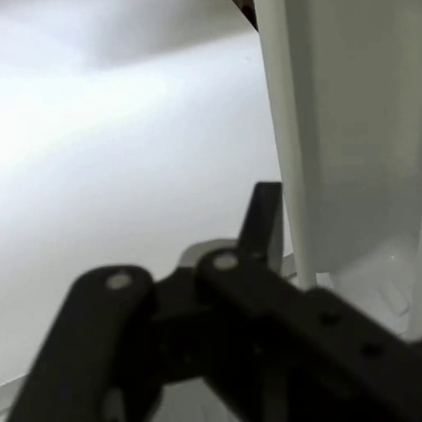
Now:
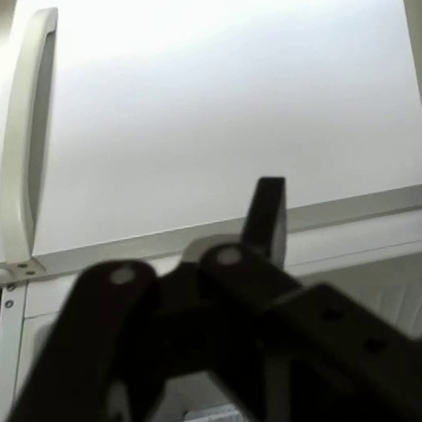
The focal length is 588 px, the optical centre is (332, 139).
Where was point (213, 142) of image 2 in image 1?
[37, 276]
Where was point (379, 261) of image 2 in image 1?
hidden
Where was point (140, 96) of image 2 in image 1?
out of view
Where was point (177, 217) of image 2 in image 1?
[7, 368]
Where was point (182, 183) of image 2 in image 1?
[7, 329]
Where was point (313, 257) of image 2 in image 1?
hidden
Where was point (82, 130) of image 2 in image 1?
out of view
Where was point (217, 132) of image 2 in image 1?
[40, 265]
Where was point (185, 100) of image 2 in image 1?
out of view
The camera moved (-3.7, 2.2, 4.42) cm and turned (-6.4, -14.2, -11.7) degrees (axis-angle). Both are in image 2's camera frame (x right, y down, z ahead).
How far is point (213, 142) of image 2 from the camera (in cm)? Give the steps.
In image 1: (37, 276)
Lens distortion: small
With the camera's turn undone = (37, 276) rotated by (6.4, 14.2, 11.7) degrees = (192, 157)
Parallax in x = 192 - 213 = -21 px
Pixels from centre = 192 - 332 = -140 px
Depth = (focal length * move right - pixels from centre * move ahead) / parallax = (588 * (-3.7) - (-140) * 4.42) / (-21) = (-2175.6 - (-618.8)) / (-21) = -1556.8 / (-21) = 74.1 cm
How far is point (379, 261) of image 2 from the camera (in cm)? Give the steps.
In image 1: hidden, so can't triangulate
Depth ≈ 65.4 cm
